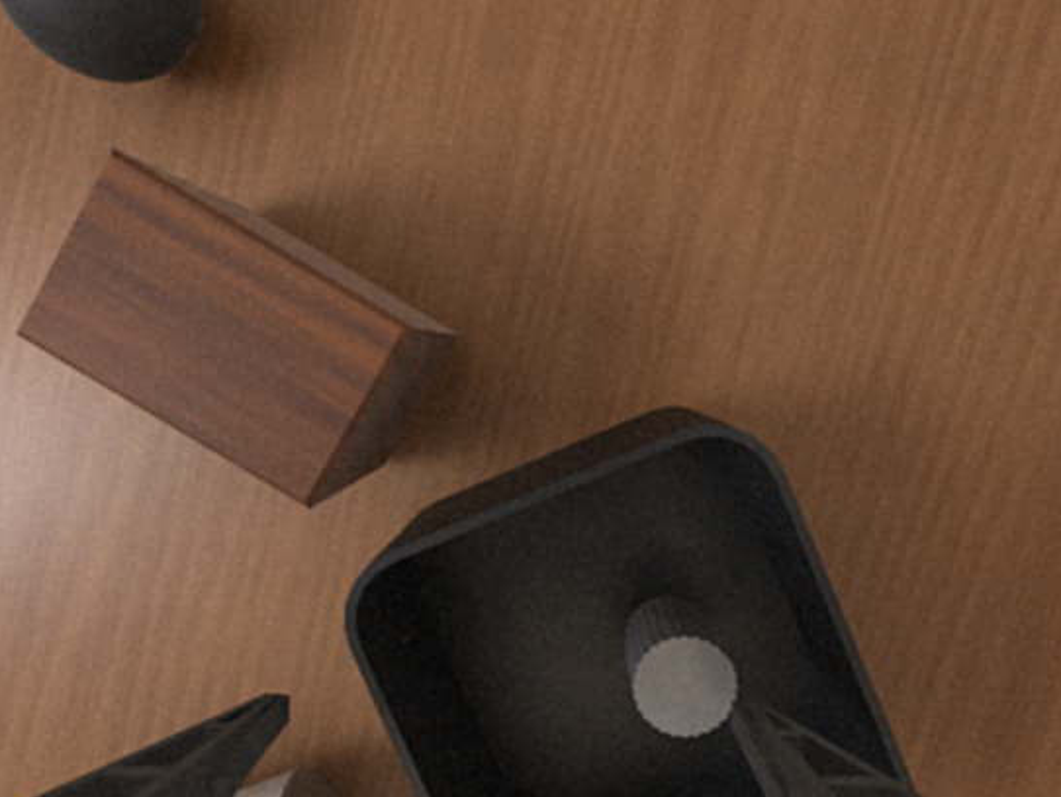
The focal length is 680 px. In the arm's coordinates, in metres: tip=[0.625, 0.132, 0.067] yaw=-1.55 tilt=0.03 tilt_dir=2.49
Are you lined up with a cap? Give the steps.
Cap: pixel (678, 666)
Spot straight below the gripper: (520, 644)
Error right in the picture ≈ 0.035 m
Error up in the picture ≈ 0.007 m (measured in the arm's xy plane; from this camera angle, the point appears below the landing spot)
Picture right, in the arm's axes = (cos(yaw), sin(yaw)) = (cos(-1.55), sin(-1.55)) = (0.021, -1.000)
Picture up, in the arm's axes = (-sin(yaw), cos(yaw)) = (1.000, 0.021)
Move = error right × picture right + error up × picture up = 0.035 × (0.021, -1.000) + 0.007 × (1.000, 0.021) = (0.008, -0.035) m
Target = tip + move = (0.625, 0.132) + (0.008, -0.035) = (0.633, 0.097) m
Length of the move = √(0.008² + (-0.035)²) = 0.036 m
Lined up (within 0.02 m)? 0.036 ≥ 0.02, so no
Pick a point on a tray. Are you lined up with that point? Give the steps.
Tray: pixel (547, 664)
Spot straight below the gripper: (520, 644)
Error right in the picture ≈ 0.007 m
Error up in the picture ≈ -0.005 m
Picture right, in the arm's axes = (cos(yaw), sin(yaw)) = (cos(-1.55), sin(-1.55)) = (0.021, -1.000)
Picture up, in the arm's axes = (-sin(yaw), cos(yaw)) = (1.000, 0.021)
Move = error right × picture right + error up × picture up = 0.007 × (0.021, -1.000) + (-0.005) × (1.000, 0.021) = (-0.005, -0.007) m
Target = tip + move = (0.625, 0.132) + (-0.005, -0.007) = (0.620, 0.125) m
Length of the move = √((-0.005)² + (-0.007)²) = 0.009 m
Lined up (within 0.02 m)? 0.009 < 0.02, so yes
